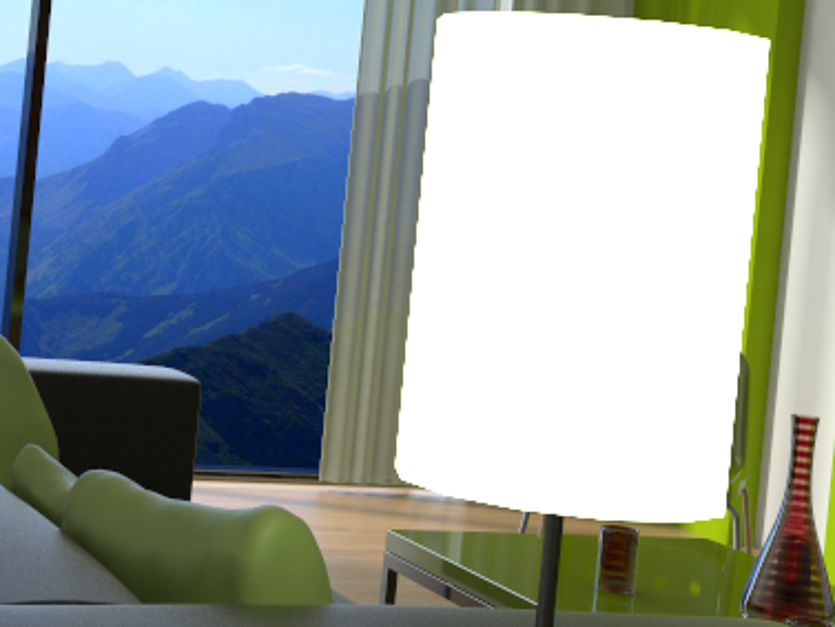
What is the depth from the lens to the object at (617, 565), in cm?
381.2
